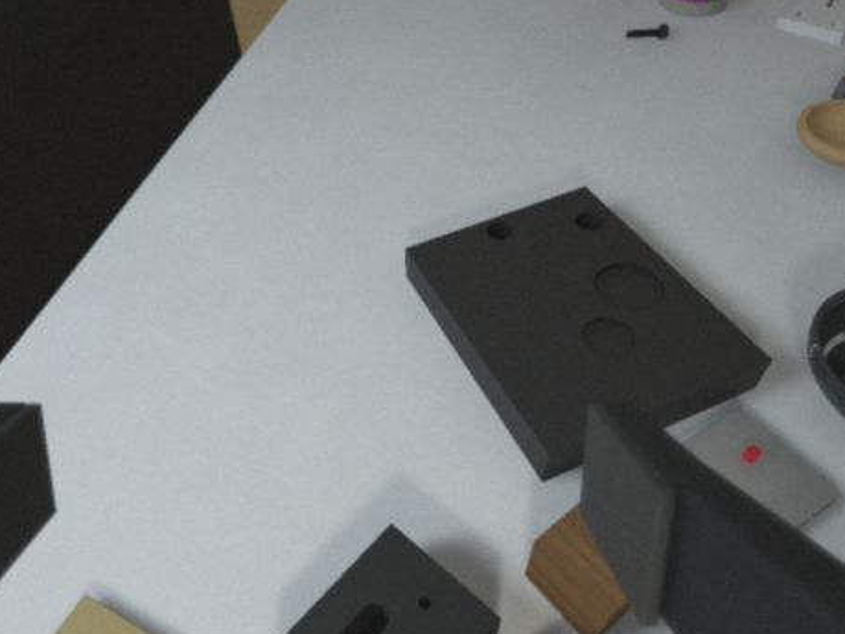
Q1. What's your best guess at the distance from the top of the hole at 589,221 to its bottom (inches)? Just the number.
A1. 0.4

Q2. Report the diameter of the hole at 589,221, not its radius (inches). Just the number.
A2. 0.8

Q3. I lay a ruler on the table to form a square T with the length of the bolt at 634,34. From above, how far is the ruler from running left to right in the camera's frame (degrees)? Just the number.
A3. 89

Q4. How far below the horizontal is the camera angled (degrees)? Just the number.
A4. 49

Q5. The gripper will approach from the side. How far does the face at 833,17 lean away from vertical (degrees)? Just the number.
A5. 88

